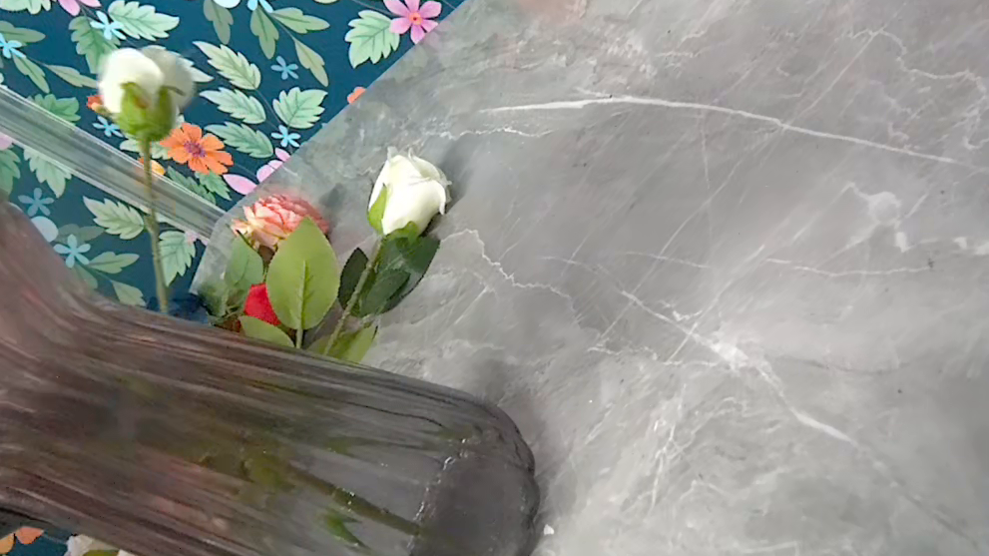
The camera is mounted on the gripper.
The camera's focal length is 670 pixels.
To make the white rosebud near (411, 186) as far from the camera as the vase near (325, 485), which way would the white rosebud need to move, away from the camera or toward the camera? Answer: toward the camera
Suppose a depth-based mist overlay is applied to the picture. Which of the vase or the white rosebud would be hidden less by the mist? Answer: the vase
